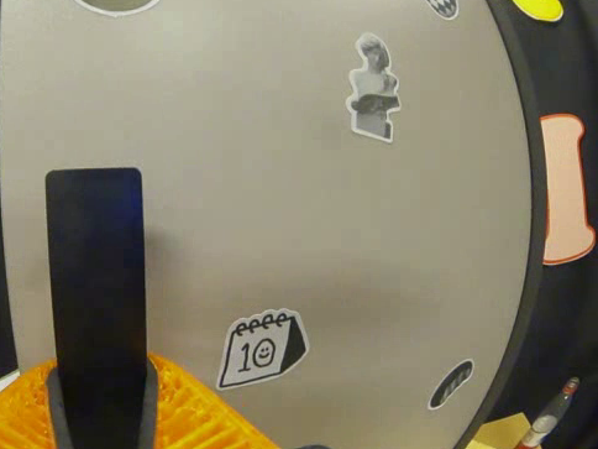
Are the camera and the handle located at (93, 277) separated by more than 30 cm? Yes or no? No.
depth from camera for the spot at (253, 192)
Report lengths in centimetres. 16.3
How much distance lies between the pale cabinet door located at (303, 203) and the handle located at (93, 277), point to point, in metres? 0.096
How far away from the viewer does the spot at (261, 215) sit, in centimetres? 16.5
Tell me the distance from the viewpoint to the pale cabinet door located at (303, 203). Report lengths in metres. 0.174
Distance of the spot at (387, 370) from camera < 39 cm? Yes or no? Yes.
